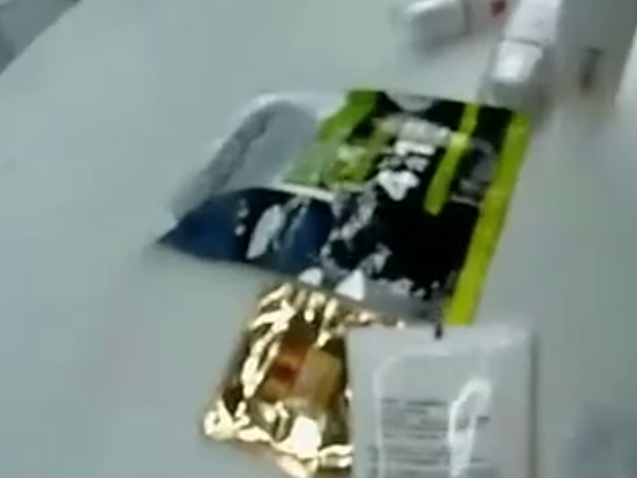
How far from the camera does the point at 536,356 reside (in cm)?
12.8

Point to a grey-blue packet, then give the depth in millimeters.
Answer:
(243, 177), 210 millimeters

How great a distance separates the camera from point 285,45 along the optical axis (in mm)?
295

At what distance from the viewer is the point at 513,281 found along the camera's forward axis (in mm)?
147

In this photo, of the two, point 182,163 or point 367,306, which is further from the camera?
point 182,163

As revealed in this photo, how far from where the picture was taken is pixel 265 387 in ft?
0.477

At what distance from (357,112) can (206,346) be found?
0.133 metres

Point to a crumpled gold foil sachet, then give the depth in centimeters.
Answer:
(279, 385), 14.5 centimeters

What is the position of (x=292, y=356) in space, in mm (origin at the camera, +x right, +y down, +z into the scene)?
(-10, 41, 150)

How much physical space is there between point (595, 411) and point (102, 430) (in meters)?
0.192

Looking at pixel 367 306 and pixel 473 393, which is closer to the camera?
pixel 473 393

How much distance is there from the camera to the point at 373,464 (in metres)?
0.107

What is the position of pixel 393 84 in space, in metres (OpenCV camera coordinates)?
(0.038, -0.090, 0.235)

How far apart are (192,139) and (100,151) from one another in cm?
8.7

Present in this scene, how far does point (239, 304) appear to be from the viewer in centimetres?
17.1

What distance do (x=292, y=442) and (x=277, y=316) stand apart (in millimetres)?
48

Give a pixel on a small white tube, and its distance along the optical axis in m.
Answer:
(456,11), 0.241 m

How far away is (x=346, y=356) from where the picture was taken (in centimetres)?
14.4

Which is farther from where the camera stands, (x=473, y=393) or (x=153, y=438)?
(x=153, y=438)

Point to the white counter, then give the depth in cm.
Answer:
[60, 300], 20.6 cm

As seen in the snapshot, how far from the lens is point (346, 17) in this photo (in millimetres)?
306
